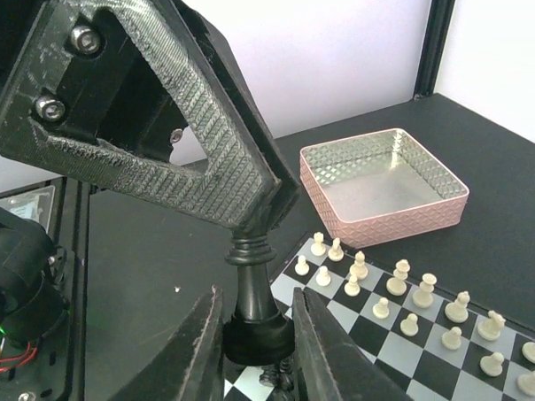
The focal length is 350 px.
From the wrist cam's point of view, where is the board at [431, 372] relative to the gripper's aim, horizontally and vertically (cm)? Format: JSON Use signs: + is left and up. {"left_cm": -15.7, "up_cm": -20.6}
how far forward must the claw go to be level with the board at [431, 372]
Measure in cm. Format: JSON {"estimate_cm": 13.3}
